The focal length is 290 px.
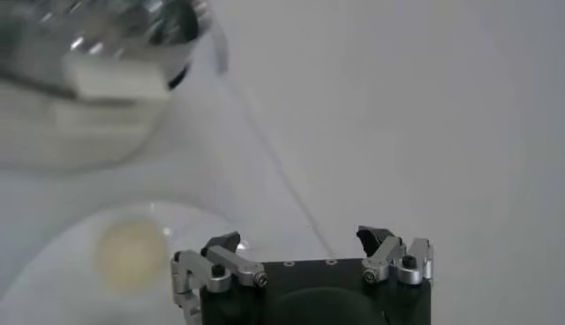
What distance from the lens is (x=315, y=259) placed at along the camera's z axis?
568 mm

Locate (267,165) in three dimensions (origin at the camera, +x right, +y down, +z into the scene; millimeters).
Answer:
(-38, -5, 648)

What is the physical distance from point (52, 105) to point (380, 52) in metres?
0.445

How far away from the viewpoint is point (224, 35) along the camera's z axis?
0.704m

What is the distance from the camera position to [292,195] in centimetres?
63.6

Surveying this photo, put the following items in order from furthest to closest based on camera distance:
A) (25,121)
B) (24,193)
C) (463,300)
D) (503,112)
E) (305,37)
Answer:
(305,37), (463,300), (503,112), (24,193), (25,121)

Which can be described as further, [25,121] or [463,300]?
[463,300]

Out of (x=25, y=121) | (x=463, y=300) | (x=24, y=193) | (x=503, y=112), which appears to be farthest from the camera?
(x=463, y=300)

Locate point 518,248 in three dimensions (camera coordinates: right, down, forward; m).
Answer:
(0.311, 0.107, 0.383)

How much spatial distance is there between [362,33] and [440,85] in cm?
15.7

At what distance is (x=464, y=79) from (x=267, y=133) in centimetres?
39.3

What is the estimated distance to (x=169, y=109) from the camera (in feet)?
1.846

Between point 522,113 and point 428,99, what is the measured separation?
114 mm

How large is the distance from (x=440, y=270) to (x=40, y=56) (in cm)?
56.3

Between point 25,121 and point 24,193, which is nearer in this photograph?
point 25,121

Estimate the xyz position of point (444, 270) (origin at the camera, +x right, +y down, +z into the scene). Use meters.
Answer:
(0.250, 0.160, 0.452)

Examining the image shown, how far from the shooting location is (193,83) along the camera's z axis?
657 millimetres

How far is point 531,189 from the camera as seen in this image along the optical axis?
1.200 feet

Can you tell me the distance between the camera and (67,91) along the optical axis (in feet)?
0.910

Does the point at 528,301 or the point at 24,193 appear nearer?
the point at 24,193

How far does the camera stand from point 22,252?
11.93 inches

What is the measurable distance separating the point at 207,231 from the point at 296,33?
0.411m

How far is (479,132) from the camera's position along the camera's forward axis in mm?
394
